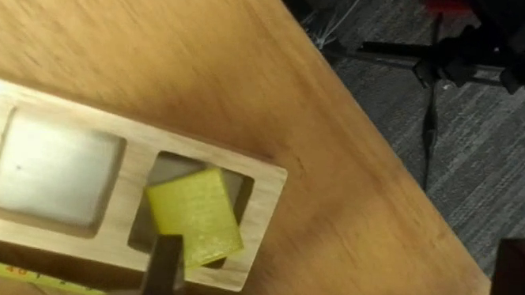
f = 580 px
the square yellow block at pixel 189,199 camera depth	21cm.
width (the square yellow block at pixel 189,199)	3cm.
